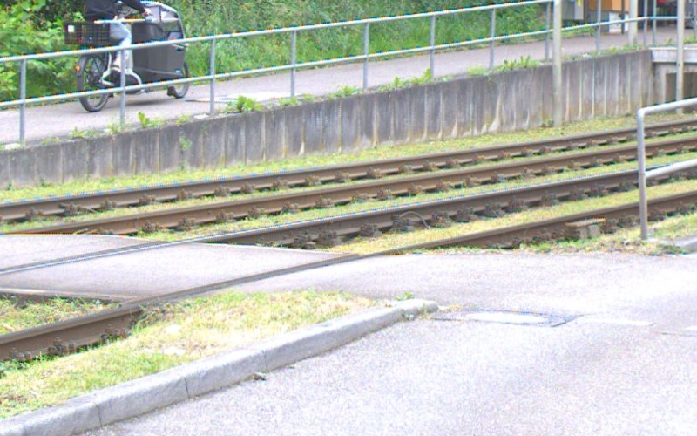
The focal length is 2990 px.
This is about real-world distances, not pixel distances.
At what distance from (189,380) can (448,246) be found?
28.7ft

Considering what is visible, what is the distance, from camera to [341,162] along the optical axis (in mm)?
34181

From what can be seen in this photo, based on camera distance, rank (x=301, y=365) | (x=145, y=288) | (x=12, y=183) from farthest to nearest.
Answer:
(x=12, y=183)
(x=145, y=288)
(x=301, y=365)

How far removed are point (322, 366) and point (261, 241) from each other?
26.2ft

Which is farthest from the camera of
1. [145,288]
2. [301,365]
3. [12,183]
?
[12,183]

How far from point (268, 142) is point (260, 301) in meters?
17.4

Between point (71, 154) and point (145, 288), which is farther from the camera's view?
point (71, 154)

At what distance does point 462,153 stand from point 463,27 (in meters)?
11.8

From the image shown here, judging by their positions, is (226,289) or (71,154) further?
(71,154)

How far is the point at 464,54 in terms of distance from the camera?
44.0m

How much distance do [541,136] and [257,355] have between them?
25410 millimetres

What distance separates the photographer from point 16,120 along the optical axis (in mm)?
32765

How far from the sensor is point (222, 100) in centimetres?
3524

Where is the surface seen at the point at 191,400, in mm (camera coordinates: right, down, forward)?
(-680, 782, 12886)

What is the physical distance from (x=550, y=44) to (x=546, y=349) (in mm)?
32512

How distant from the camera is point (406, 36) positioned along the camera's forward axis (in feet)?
145

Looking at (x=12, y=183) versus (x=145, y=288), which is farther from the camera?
(x=12, y=183)

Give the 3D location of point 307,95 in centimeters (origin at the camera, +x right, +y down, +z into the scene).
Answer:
(-48, -143, 3503)

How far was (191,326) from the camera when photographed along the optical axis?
1579cm

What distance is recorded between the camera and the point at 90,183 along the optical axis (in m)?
29.6

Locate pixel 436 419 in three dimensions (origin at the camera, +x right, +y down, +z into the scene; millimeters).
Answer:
(365, 834, 12465)

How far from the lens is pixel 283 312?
1587 cm

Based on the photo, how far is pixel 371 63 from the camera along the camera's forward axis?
137 ft
